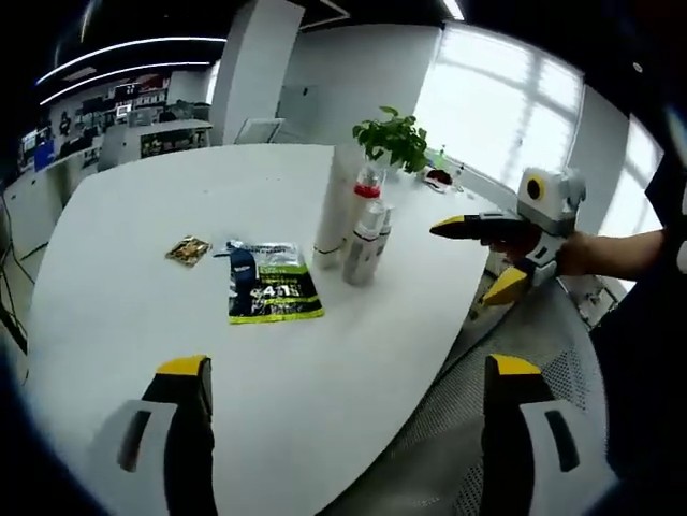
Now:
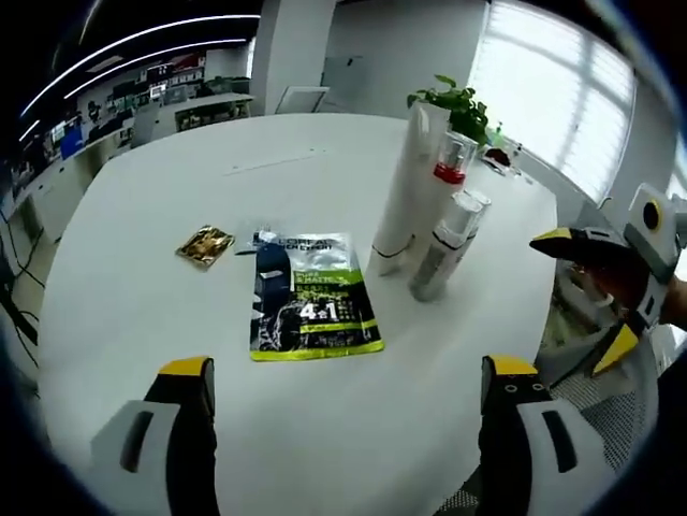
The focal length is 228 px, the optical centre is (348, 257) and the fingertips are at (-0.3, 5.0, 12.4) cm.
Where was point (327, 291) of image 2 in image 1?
[282, 279]
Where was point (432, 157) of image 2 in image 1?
[349, 180]
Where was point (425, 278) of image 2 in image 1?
[352, 266]
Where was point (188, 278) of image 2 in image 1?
[175, 275]
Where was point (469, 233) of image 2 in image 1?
[381, 230]
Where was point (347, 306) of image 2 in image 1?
[297, 287]
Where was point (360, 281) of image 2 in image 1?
[306, 272]
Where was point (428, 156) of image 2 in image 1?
[346, 180]
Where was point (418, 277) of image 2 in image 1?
[347, 266]
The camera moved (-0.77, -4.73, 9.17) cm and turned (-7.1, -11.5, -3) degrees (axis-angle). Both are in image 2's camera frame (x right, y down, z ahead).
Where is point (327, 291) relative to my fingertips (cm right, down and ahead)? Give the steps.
Match in image 1: (282, 279)
Lens distortion: small
Corrected for the turn = (282, 279) rotated by (7.1, 11.5, 3) degrees = (329, 248)
Shift in y = 248 - 291 = -43 px
Pixels from centre = 248 - 257 = -9 px
Depth = (focal length · move down - pixels from centre · move ahead) / shift = (228 · (-4.73) - (-9) · 9.17) / (-43) = (-1078.44 - (-82.53)) / (-43) = -995.91 / (-43) = 23.2 cm
Right of the camera = (x - centre x) · depth / focal length = (327 - 348) · 23.2 / 228 = -2.1 cm
Down from the camera = (y - centre y) · depth / focal length = (291 - 257) · 23.2 / 228 = 3.5 cm
Offset = (right, down, depth) - fingertips = (-2.1, 3.5, 23.2) - (-0.3, 5.0, 12.4) = (-1.8, -1.5, 10.8) cm
Between the fingers? no
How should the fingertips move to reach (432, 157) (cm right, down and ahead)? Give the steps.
Match in image 1: (349, 180)
Lens distortion: too large to triangulate
Estimated depth ≈ 18.0 cm
Right of the camera ≈ 7.5 cm
Down from the camera ≈ -8.9 cm
Offset = (right, down, depth) - fingertips = (7.5, -8.9, 18.0) - (-0.3, 5.0, 12.4) = (7.8, -13.9, 5.6) cm
Between the fingers? no
